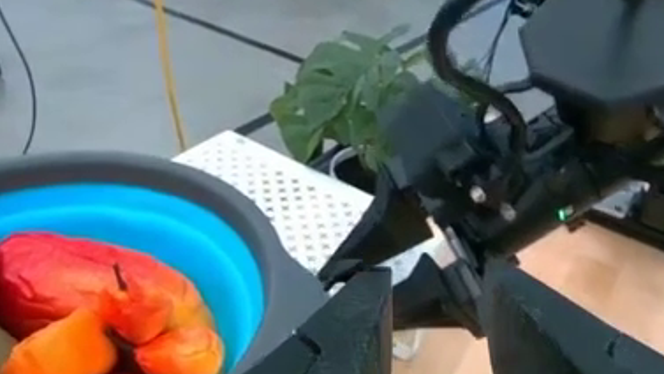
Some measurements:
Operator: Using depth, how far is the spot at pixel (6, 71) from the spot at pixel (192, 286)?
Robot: About 2899 millimeters.
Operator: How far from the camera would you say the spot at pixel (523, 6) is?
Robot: About 1155 millimeters.
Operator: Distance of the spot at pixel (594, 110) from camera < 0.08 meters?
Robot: No.
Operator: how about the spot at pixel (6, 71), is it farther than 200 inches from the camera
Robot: No.
